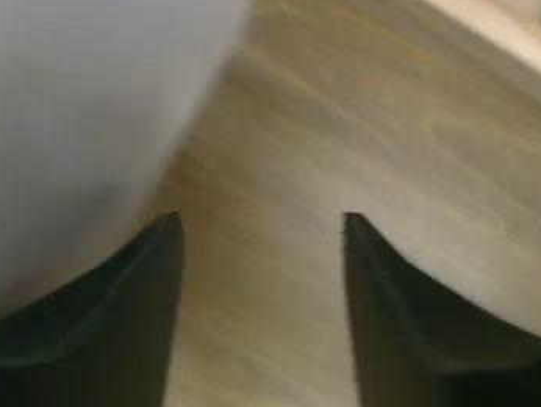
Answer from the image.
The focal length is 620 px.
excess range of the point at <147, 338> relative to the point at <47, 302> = 2.0 cm
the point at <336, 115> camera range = 29.3 cm
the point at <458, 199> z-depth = 29.8 cm
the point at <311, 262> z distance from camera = 29.5 cm
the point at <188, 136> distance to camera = 28.9 cm
